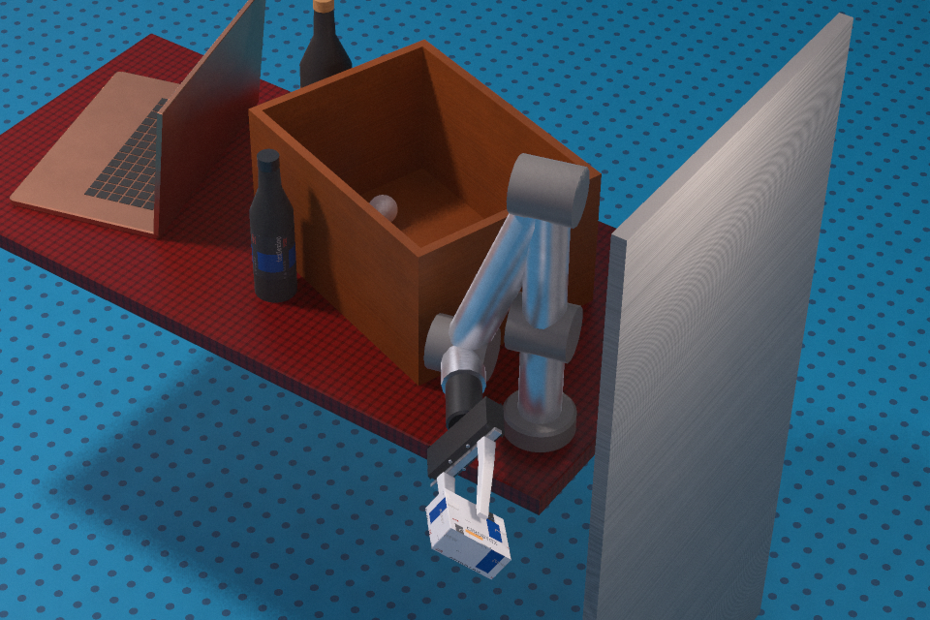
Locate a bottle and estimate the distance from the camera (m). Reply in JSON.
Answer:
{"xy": [272, 233], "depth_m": 2.806}

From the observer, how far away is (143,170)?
10.153ft

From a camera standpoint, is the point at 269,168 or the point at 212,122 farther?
the point at 212,122

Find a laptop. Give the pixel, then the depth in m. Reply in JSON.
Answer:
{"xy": [123, 132], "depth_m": 3.167}

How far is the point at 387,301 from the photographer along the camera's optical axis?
273.5 centimetres

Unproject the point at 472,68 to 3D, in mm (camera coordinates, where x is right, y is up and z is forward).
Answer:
(16, 523, 4493)

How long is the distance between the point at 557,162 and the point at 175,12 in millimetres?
2402

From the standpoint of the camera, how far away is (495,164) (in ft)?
9.654

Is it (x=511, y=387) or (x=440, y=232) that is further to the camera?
(x=440, y=232)

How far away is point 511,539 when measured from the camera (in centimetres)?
343.7

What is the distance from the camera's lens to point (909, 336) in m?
3.838

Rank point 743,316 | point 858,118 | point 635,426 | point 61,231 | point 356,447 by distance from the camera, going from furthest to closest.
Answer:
point 858,118 → point 356,447 → point 61,231 → point 743,316 → point 635,426

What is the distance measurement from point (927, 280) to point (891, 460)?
512 mm

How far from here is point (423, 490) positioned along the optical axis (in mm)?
3519

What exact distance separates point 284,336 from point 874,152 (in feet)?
6.057

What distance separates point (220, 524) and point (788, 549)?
94.2cm

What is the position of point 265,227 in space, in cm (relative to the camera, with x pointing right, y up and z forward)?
(-26.9, 11.2, 279.8)

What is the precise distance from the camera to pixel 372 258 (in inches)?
107.18

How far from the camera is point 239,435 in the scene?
361.6 centimetres
